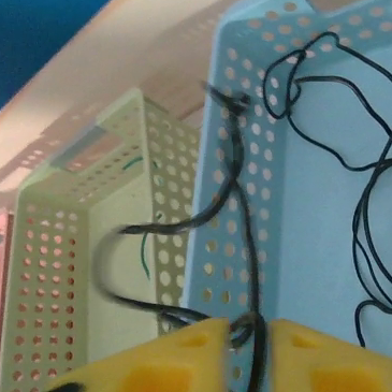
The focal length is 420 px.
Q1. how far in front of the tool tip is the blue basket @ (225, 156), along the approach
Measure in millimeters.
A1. 189

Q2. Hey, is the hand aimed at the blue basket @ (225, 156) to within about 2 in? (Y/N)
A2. Y

